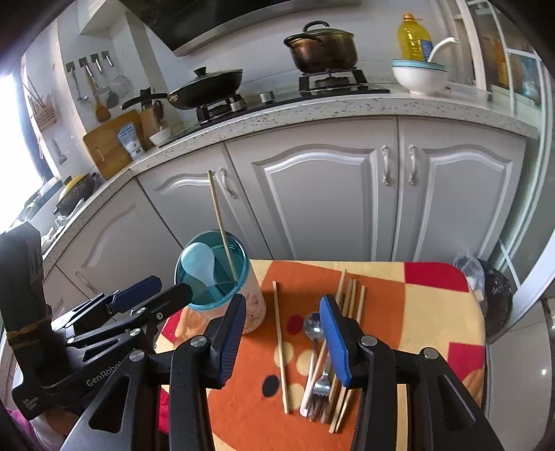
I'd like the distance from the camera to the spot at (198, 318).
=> ~38.4 cm.
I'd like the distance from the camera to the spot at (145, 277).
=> ~74.1 cm.
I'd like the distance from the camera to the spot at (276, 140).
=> ~48.2 cm.
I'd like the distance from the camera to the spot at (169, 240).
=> ~87.0 cm.
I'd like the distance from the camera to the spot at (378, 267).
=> ~35.3 cm.
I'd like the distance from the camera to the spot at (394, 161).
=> ~43.5 cm.
